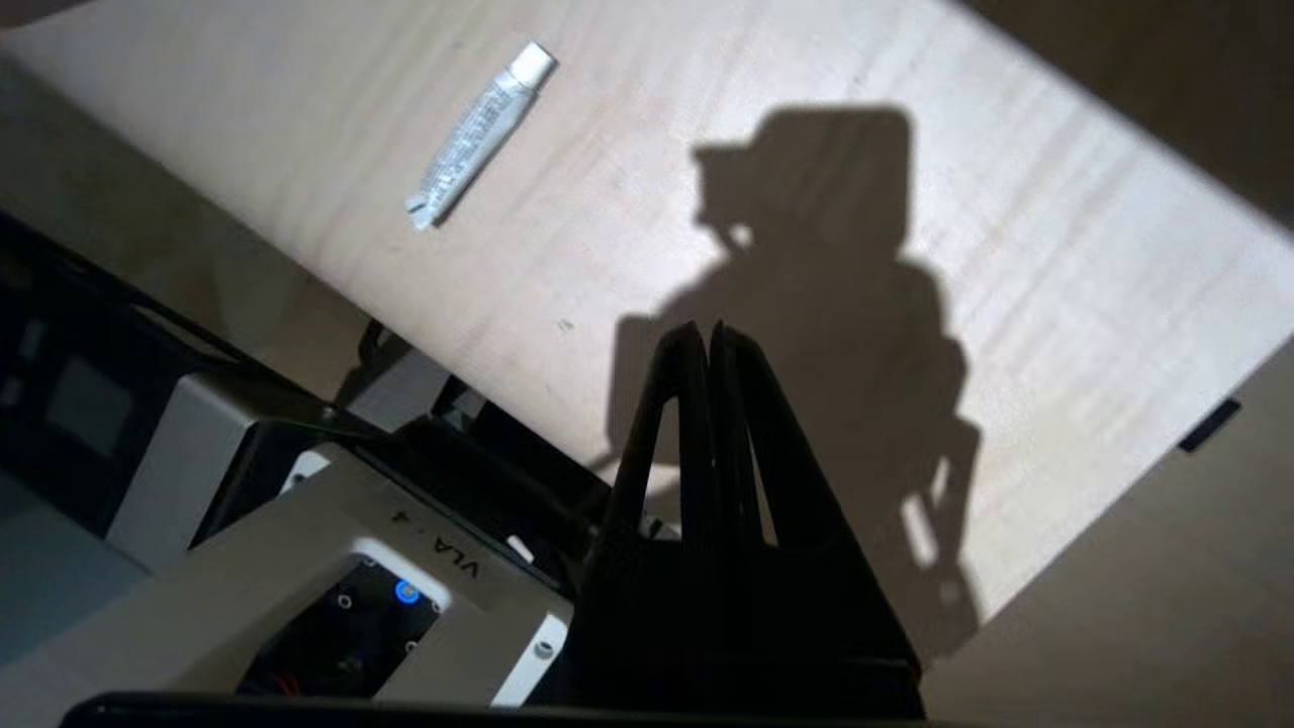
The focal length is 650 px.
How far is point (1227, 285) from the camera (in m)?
0.199
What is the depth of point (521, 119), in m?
0.225
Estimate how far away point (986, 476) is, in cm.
22.8
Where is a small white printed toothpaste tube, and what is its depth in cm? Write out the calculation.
Location: (491, 119)
Edges: (411, 221), (545, 51)
Size in pixels = sqrt((545 - 411)^2 + (221 - 51)^2) = 216 px
Actual size ≈ 7.7 cm
Depth = focal length * actual size / size in pixels = 650 * 7.7 / 216 = 23.2 cm
